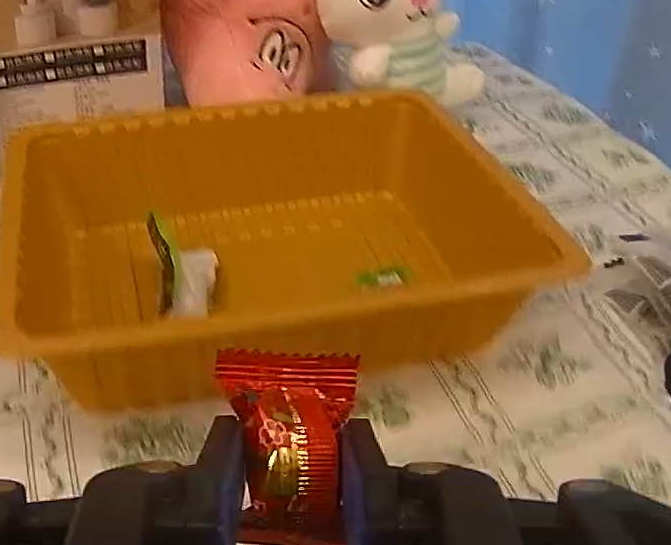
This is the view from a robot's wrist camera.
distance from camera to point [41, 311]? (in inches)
12.9 inches
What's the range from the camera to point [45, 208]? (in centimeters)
41.0 centimeters
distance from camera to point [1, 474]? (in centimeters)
30.3 centimeters
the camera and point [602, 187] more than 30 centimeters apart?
Yes
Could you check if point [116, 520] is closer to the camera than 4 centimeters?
No
